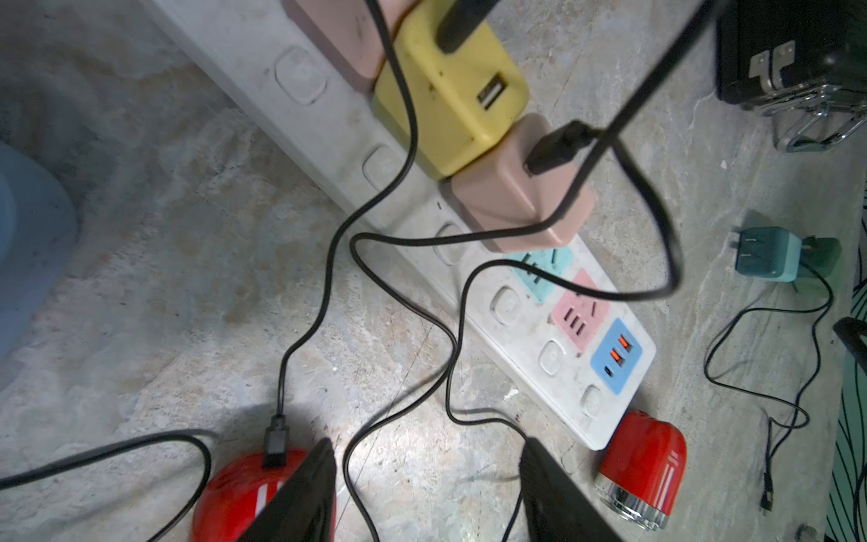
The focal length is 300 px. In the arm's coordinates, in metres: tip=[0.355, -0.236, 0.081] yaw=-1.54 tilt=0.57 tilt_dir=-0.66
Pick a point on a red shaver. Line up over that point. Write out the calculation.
Red shaver: at (235, 488)
Where the gripper would land: (378, 373)
Offset right in the picture: about -0.062 m
Offset up in the picture: about -0.026 m
Picture right, in the arm's axes = (cos(yaw), sin(yaw)) = (cos(-1.54), sin(-1.54)) = (0.031, -1.000)
Picture up, in the arm's axes = (-sin(yaw), cos(yaw)) = (1.000, 0.031)
Move = offset right * picture right + offset up * picture up = -0.062 * (0.031, -1.000) + (-0.026) * (1.000, 0.031) = (-0.028, 0.061) m
Target = tip + move = (0.355, -0.236) + (-0.028, 0.061) = (0.327, -0.175) m
Length of the move = sqrt((-0.028)^2 + 0.061^2) = 0.067 m
Lined up before moving (within 0.02 m)? 0.067 >= 0.02, so no
